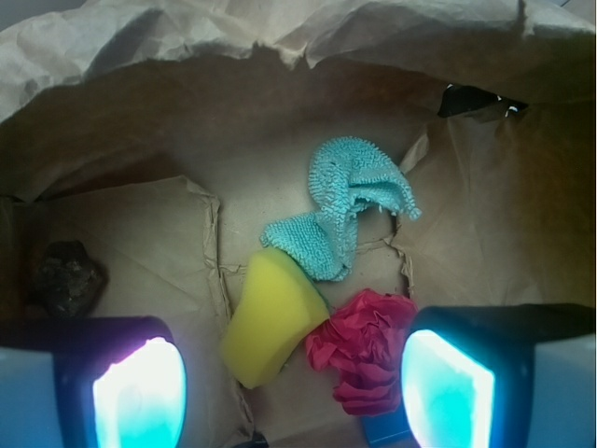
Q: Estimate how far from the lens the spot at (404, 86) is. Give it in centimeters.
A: The spot at (404, 86) sits about 16.8 centimeters away.
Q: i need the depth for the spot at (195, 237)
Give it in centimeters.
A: The spot at (195, 237) sits about 17.0 centimeters away.
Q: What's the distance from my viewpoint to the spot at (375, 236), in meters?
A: 0.178 meters.
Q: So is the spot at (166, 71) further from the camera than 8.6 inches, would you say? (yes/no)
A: No.
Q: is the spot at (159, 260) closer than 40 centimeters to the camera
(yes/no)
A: Yes.
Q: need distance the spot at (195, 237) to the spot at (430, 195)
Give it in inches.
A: I get 5.4 inches.
